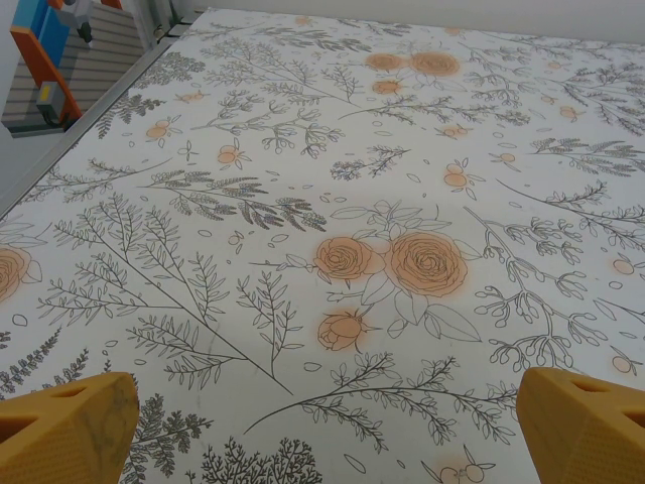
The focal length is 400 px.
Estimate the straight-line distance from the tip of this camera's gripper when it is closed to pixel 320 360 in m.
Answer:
0.07

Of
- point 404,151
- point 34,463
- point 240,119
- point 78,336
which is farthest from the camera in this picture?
point 240,119

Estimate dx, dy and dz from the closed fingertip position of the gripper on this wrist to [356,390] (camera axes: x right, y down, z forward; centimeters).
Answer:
(1.3, 2.4, 6.4)

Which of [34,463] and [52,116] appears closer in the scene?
[34,463]

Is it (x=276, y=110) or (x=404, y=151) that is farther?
(x=276, y=110)

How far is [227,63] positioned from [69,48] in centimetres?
13.9

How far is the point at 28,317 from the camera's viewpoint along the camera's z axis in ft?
0.59

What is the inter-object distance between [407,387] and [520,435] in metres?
0.04

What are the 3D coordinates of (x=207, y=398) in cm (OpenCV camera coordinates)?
(-4.4, 6.2, 15.6)

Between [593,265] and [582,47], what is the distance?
24.5cm

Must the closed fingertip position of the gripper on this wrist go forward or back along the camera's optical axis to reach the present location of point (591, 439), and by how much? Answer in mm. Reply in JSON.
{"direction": "back", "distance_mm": 24}

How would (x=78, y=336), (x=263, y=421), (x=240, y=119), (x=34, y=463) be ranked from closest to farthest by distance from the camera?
(x=34, y=463) < (x=263, y=421) < (x=78, y=336) < (x=240, y=119)

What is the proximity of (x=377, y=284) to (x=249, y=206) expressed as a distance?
8.5 centimetres

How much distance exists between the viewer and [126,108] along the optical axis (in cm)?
28.5

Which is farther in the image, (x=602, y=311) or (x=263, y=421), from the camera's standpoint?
(x=602, y=311)

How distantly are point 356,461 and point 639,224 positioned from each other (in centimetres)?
19.5

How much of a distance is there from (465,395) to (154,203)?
0.19 meters

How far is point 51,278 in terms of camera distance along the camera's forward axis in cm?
19.3

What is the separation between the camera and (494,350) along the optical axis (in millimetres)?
168

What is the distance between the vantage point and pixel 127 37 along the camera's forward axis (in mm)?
399

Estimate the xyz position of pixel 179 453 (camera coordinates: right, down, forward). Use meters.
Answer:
(-0.051, 0.077, 0.144)

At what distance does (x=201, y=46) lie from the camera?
343 mm

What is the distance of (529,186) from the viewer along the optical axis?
23.0cm

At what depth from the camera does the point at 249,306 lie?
0.18 m

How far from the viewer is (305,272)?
19.4cm

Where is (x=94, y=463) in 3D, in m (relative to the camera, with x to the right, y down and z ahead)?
(-0.045, 0.044, 0.079)

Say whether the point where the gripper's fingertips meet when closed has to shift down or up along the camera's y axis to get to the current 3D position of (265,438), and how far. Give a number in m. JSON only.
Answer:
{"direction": "down", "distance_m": 0.038}
